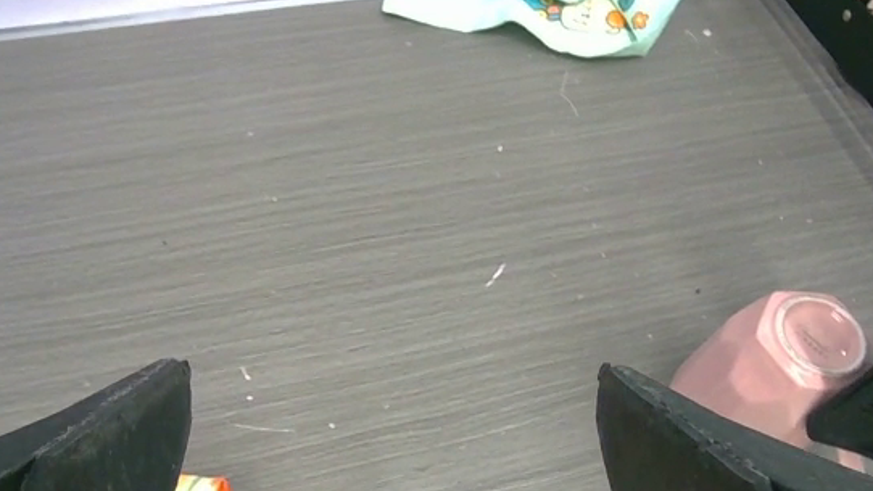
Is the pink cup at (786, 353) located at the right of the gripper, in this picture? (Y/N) Y
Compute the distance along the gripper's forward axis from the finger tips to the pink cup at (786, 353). 4.7 inches
